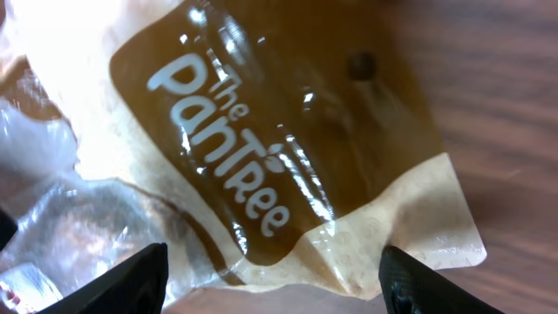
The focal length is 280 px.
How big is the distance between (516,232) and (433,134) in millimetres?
42

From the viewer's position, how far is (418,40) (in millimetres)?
72

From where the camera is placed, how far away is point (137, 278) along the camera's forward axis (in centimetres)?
7.5

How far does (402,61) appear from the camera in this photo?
0.247 feet

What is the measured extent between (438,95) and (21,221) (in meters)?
0.159

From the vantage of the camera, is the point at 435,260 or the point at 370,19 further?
the point at 435,260

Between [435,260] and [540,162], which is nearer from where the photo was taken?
[540,162]

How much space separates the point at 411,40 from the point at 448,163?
38 mm

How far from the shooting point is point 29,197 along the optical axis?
112mm

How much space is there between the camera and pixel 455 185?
0.283ft

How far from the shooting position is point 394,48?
0.244 feet

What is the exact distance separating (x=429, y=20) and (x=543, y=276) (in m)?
0.091

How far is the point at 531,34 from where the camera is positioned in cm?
6.6

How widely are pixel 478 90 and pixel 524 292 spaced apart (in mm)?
75

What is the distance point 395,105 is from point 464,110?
0.018 meters

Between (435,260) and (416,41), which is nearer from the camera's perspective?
(416,41)

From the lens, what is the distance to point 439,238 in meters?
0.094

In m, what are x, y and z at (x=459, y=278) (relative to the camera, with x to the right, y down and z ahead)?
(0.066, 0.044, 0.100)

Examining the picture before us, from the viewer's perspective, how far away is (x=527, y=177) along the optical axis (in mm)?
80

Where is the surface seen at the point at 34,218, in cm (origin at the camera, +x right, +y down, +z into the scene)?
(-9.9, 2.5, 11.4)

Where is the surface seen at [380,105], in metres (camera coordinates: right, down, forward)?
(0.030, -0.015, 0.082)
